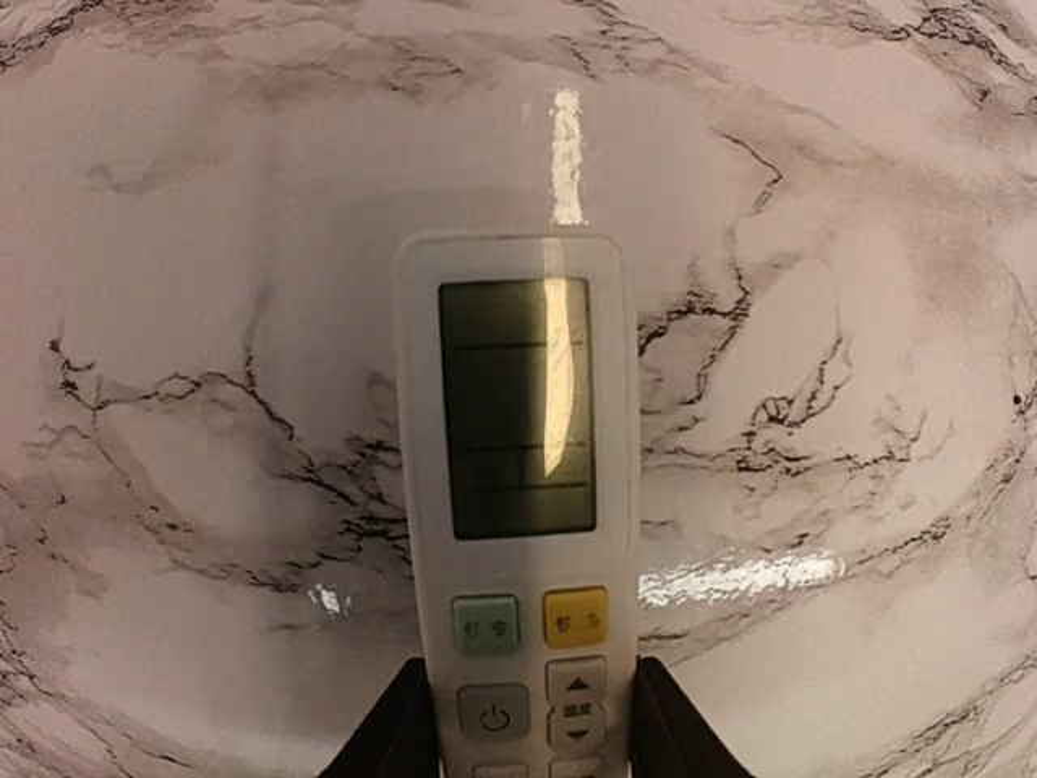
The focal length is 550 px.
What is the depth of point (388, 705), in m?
0.072
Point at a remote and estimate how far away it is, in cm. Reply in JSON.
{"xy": [516, 347], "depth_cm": 7.5}
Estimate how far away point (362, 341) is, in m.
0.094
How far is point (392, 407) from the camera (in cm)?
9.6
